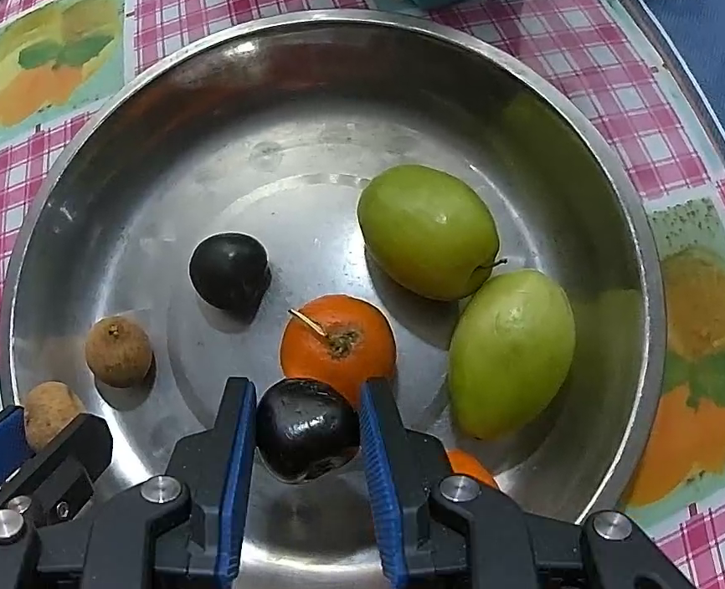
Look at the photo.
Which is farther away in this picture, the dark plum @ (x=305, y=427) or the spot at pixel (x=68, y=297)?
Answer:
the spot at pixel (x=68, y=297)
Work out whether the spot at pixel (x=113, y=78) or the spot at pixel (x=206, y=296) is the more distant one.
Answer:
the spot at pixel (x=113, y=78)
Can you estimate how far the spot at pixel (x=183, y=110) is from the dark plum @ (x=305, y=427) in centimetres?
Answer:
approximately 14.7 centimetres
How far back from the lens is the spot at pixel (x=642, y=288) in centimetres?
Answer:
approximately 14.7 centimetres
please estimate depth for the spot at pixel (x=552, y=253)
In centimetres, please.
Answer:
approximately 17.9 centimetres
